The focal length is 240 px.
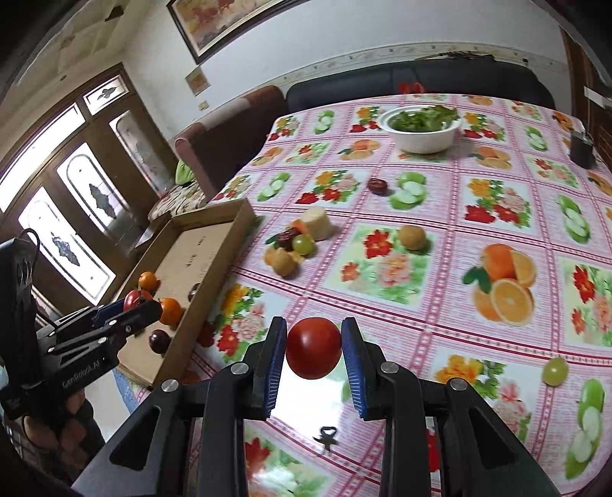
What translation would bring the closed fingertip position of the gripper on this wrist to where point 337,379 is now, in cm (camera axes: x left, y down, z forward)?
(-1.9, 5.4, 4.0)

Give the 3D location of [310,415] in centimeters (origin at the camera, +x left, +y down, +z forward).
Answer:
(0.2, 11.7, 15.4)

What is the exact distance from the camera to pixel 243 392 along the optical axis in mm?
70

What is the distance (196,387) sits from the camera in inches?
2.61

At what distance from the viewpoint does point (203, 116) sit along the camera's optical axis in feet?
7.007

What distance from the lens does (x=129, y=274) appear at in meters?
2.473

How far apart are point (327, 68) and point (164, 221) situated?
5.762ft

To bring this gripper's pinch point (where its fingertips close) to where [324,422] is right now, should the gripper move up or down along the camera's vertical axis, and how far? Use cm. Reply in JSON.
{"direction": "down", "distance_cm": 8.2}

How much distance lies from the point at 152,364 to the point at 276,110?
190.5cm

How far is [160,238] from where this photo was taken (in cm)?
39.4

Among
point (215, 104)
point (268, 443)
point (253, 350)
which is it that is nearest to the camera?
point (253, 350)

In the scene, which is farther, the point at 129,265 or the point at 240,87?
the point at 129,265

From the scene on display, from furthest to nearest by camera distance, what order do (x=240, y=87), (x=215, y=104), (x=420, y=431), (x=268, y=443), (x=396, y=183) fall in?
(x=215, y=104)
(x=240, y=87)
(x=396, y=183)
(x=268, y=443)
(x=420, y=431)

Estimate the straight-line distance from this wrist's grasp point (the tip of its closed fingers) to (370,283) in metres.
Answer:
0.107

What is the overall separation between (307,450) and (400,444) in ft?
0.432

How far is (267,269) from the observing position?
0.282m

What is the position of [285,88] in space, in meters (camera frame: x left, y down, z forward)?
(0.227, -1.470, 1.581)

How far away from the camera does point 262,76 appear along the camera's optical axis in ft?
5.044

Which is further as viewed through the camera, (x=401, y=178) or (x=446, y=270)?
(x=401, y=178)

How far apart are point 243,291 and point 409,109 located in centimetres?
43.7

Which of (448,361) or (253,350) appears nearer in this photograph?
(253,350)

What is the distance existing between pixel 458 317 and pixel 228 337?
0.224m

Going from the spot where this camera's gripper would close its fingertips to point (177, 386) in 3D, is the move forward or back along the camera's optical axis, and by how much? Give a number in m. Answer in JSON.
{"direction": "back", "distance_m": 0.067}

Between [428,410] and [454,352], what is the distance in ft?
0.373

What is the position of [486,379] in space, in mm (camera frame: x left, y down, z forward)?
(-128, 85, 122)

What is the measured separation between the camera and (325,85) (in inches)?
49.91

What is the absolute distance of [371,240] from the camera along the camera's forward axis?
255 mm
